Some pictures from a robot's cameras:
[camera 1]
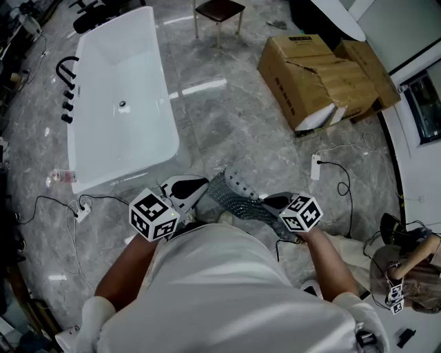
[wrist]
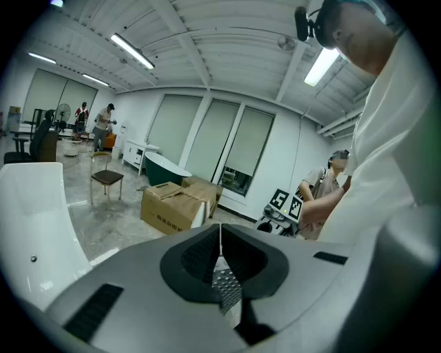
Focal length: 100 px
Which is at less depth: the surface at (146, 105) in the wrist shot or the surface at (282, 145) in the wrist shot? The surface at (282, 145) in the wrist shot.
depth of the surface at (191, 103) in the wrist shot 2.47 m.
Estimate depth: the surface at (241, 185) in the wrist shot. 2.39 m.
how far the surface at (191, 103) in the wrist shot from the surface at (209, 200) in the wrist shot 2.71 m.
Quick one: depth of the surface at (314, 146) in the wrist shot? 1.81 m.
